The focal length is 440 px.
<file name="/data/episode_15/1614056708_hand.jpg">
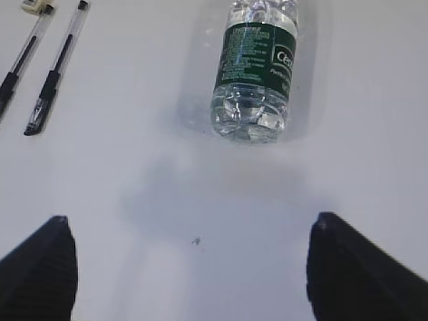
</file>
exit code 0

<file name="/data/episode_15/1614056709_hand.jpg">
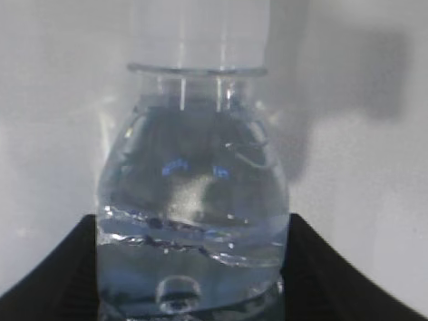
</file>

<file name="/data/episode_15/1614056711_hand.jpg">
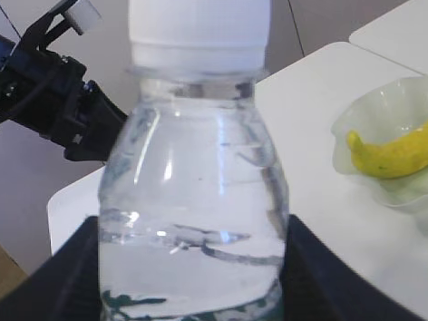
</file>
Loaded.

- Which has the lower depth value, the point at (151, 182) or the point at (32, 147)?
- the point at (151, 182)
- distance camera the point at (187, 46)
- approximately 9.1 cm
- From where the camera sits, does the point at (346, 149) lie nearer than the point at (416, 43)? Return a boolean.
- true
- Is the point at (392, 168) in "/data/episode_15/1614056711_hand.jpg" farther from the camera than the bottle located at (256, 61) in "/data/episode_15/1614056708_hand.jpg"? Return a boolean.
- true
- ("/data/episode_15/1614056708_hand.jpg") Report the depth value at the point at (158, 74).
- approximately 41.4 cm
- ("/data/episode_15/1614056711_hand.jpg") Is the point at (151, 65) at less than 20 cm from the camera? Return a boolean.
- true
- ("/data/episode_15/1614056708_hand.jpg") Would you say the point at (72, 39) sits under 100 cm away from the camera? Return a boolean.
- true
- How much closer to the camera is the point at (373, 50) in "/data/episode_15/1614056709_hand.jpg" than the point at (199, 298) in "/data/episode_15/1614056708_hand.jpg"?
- 22.1 cm
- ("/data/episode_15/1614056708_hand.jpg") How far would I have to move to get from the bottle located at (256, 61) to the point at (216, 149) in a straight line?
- approximately 8.7 cm
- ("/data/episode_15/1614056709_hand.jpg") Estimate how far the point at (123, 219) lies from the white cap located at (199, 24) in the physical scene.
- approximately 6.2 cm
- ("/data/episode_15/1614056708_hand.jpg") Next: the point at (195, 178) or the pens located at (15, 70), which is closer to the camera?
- the point at (195, 178)
